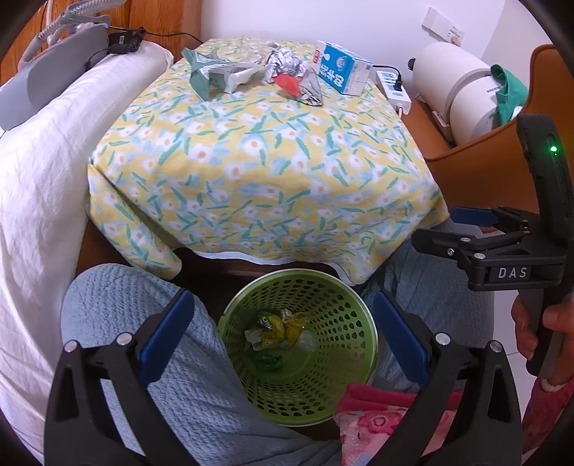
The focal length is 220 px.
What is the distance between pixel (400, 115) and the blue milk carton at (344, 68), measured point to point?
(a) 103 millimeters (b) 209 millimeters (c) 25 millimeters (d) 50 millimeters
b
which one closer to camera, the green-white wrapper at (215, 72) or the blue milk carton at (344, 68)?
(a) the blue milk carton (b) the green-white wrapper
b
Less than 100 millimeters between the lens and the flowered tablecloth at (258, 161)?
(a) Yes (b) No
b
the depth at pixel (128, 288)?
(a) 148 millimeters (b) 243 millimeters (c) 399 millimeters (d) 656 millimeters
a
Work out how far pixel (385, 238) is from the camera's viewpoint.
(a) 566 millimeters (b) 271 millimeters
b
